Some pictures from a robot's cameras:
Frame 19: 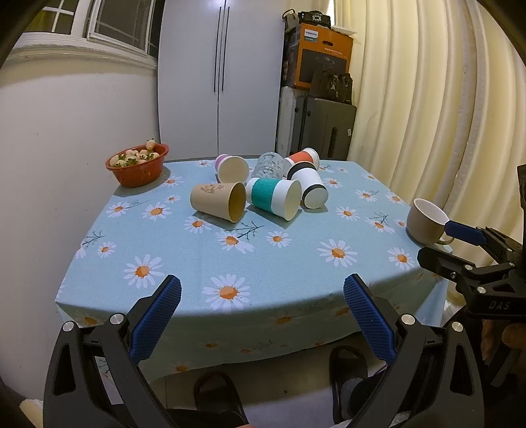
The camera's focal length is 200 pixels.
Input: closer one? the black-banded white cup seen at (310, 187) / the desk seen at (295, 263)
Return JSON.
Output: {"answer": "desk"}
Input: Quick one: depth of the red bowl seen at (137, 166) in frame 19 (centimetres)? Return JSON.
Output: {"answer_cm": 39.3}
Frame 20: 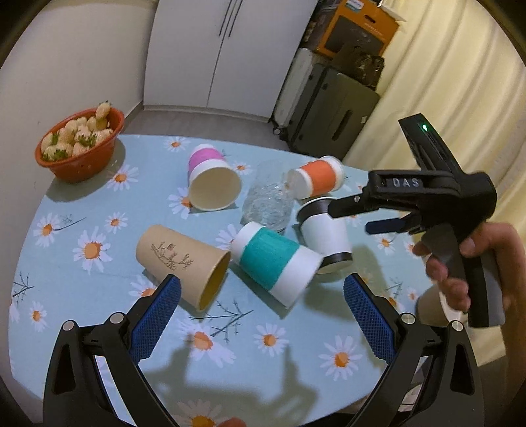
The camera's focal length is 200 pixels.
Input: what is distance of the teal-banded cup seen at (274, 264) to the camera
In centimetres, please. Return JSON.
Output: {"answer_cm": 20.1}
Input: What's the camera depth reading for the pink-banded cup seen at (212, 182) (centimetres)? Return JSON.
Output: {"answer_cm": 25.3}
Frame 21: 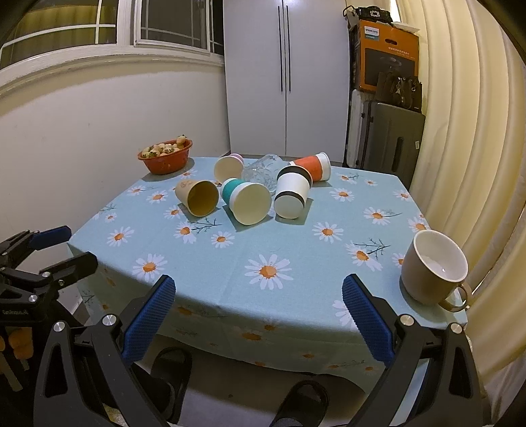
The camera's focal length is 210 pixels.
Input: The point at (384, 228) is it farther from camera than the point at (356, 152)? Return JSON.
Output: {"answer": false}
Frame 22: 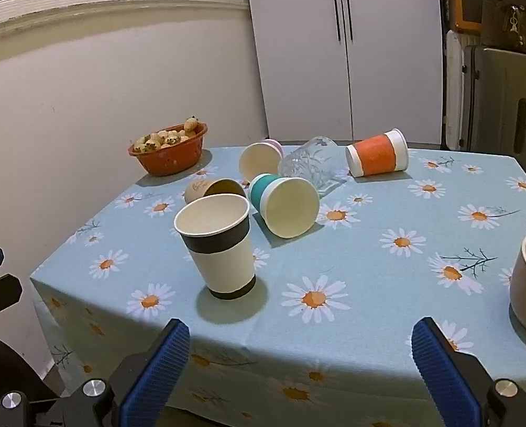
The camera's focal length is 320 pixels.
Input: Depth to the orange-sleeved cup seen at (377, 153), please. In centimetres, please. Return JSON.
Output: {"answer_cm": 47.9}
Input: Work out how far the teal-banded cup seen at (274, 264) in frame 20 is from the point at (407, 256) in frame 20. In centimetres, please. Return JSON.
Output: {"answer_cm": 35.6}
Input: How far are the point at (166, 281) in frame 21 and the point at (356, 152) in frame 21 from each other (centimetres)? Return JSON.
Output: {"answer_cm": 154.5}
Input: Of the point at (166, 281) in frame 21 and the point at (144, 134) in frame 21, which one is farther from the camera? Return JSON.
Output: {"answer": "point at (144, 134) in frame 21"}
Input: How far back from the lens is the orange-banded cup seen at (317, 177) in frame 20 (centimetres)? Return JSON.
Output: {"answer_cm": 33.4}
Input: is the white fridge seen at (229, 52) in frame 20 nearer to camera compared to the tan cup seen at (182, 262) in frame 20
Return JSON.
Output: {"answer": false}
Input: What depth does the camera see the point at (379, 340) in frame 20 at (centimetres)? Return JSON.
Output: {"answer_cm": 6.4}
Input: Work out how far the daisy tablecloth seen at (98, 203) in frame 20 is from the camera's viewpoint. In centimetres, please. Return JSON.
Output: {"answer_cm": 22.9}
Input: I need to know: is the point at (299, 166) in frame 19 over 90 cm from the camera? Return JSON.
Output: {"answer": false}
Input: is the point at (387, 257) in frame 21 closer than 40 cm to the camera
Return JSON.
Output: {"answer": true}
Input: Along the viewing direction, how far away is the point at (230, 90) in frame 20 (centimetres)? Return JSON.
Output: {"answer_cm": 122.4}
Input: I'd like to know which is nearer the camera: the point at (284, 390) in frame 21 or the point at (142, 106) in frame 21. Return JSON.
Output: {"answer": "point at (284, 390) in frame 21"}
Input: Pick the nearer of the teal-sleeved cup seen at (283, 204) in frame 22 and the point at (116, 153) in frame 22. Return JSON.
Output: {"answer": "teal-sleeved cup seen at (283, 204) in frame 22"}
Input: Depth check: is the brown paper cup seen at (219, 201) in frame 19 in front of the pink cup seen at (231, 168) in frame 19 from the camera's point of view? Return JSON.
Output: {"answer": true}
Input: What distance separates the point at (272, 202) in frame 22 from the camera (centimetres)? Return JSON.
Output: {"answer_cm": 37.5}
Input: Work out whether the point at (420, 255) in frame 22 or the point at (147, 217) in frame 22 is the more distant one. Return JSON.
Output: {"answer": "point at (147, 217) in frame 22"}
